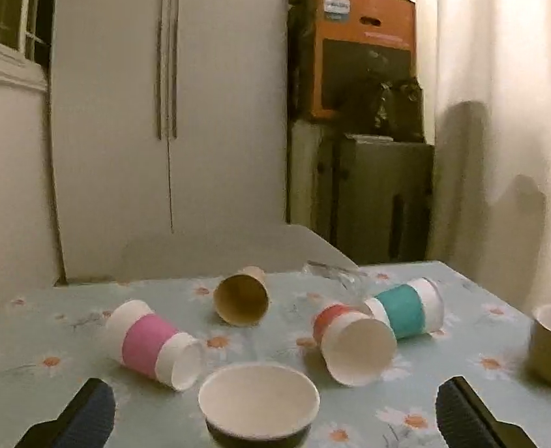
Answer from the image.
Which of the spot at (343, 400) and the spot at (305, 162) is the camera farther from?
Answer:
spot at (305, 162)
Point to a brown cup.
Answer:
(242, 295)
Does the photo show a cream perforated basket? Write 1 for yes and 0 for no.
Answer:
0
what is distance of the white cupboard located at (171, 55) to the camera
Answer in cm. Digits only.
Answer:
153.0
